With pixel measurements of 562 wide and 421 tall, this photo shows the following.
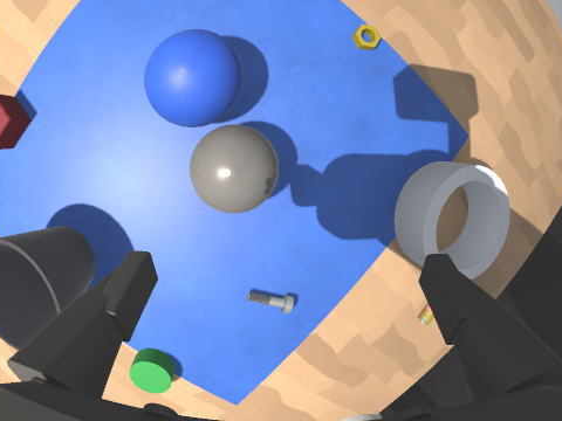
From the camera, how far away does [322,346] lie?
0.281 metres

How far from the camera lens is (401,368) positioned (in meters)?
0.303

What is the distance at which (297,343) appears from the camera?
0.276 meters

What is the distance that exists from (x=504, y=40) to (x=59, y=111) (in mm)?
443

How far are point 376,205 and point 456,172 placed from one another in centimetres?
7.4

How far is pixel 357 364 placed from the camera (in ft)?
0.958

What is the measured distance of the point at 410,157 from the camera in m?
0.253

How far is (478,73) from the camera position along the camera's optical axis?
0.807 feet

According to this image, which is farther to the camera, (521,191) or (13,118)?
(521,191)

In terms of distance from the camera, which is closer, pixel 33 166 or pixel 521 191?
pixel 33 166

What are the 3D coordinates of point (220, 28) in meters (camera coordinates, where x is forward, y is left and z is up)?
(0.212, 0.048, 0.142)

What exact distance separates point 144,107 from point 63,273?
136mm

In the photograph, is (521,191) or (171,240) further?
(521,191)

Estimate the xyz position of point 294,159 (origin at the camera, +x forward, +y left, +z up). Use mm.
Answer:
(241, -10, 40)

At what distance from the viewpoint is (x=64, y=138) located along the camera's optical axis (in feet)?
0.695

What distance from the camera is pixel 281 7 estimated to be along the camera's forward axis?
0.214 metres
